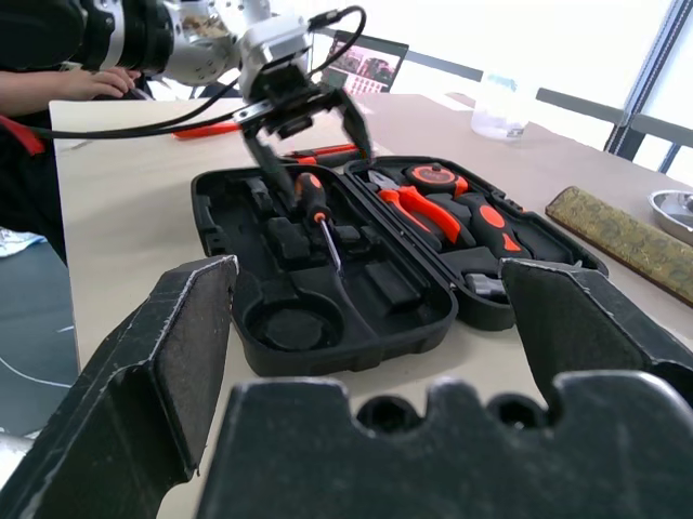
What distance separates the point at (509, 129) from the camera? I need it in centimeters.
Somewhere near 70.5 centimetres.
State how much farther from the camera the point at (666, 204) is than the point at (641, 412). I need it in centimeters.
That's about 46.9 centimetres.
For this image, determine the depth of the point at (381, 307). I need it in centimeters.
Roughly 28.9 centimetres.
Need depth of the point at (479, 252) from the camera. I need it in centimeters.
About 33.8 centimetres from the camera.
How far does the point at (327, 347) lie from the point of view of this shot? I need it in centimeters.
Around 25.1 centimetres.
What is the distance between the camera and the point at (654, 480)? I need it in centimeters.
Around 4.0 centimetres.
